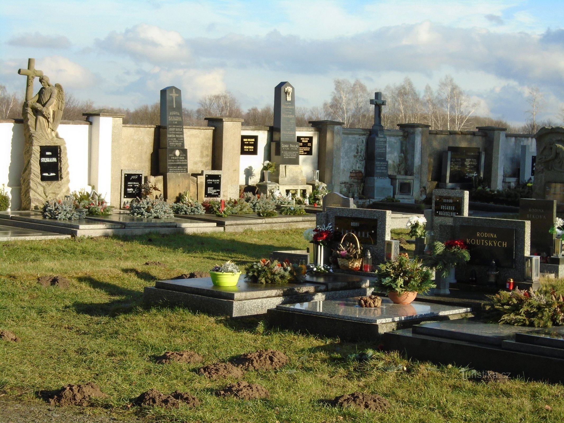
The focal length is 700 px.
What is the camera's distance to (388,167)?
24.6m

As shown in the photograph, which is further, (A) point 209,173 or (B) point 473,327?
(A) point 209,173

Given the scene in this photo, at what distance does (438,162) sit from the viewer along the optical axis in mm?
25812

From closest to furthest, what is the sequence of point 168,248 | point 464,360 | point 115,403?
1. point 115,403
2. point 464,360
3. point 168,248

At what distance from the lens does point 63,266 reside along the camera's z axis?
10641mm

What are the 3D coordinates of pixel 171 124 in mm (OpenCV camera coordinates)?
(-2964, -2349, 18828)

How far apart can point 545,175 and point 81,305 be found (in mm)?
14364

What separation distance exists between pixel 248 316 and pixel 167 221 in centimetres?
783

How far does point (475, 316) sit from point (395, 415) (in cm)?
319

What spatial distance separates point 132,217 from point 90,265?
500cm

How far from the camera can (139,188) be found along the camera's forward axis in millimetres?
18281

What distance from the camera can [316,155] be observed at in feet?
76.0

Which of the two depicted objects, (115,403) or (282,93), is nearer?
(115,403)

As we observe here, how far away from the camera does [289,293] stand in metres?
8.40

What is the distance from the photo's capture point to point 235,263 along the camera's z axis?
11.9 m

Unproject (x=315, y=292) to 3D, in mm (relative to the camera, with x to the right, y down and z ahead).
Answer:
(414, 993, 8641)

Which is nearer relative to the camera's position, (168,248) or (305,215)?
(168,248)

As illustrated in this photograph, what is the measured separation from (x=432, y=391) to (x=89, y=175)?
14240mm

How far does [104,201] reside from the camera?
17047 millimetres

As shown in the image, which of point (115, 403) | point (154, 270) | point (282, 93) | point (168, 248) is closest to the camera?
point (115, 403)

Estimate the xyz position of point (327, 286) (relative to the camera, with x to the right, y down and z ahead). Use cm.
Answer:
(57, 94, 879)

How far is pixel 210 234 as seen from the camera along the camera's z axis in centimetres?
1505

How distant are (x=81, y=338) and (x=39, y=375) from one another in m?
1.28
